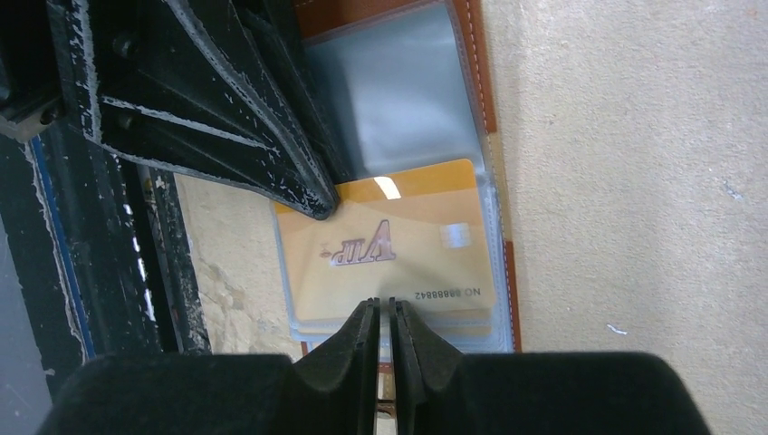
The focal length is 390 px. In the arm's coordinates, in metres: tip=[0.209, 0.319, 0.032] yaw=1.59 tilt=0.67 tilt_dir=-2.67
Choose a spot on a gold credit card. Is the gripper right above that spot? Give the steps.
Gold credit card: pixel (398, 246)
Where the gripper would land: (406, 294)
Offset right in the picture: about 0.003 m
Offset up in the picture: about 0.026 m
Picture right, in the arm's axes = (cos(yaw), sin(yaw)) = (cos(1.59), sin(1.59)) = (-0.019, 1.000)
Picture up, in the arm's axes = (-sin(yaw), cos(yaw)) = (-1.000, -0.019)
Move = offset right * picture right + offset up * picture up = 0.003 * (-0.019, 1.000) + 0.026 * (-1.000, -0.019) = (-0.026, 0.003) m
New position = tip + move = (0.209, 0.319) + (-0.026, 0.003) = (0.183, 0.322) m
Distance to move = sqrt((-0.026)^2 + 0.003^2) = 0.026 m
Lined up (within 0.02 m)? 0.026 >= 0.02, so no
